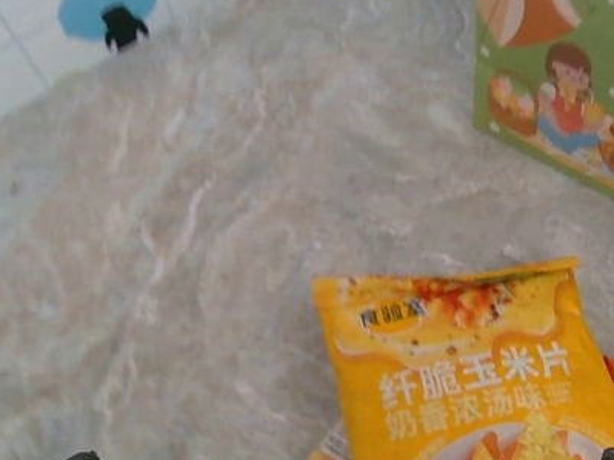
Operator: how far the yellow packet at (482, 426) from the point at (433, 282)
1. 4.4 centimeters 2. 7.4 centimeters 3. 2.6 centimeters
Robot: 2. 7.4 centimeters
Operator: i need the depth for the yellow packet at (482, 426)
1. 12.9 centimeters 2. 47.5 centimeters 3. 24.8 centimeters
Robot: 3. 24.8 centimeters
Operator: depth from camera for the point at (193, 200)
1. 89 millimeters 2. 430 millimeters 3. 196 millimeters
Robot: 2. 430 millimeters
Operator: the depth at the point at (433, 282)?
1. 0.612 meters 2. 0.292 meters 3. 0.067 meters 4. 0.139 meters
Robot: 2. 0.292 meters
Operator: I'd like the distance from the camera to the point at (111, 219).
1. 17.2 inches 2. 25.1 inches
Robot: 1. 17.2 inches
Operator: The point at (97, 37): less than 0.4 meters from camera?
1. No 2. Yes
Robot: 1. No
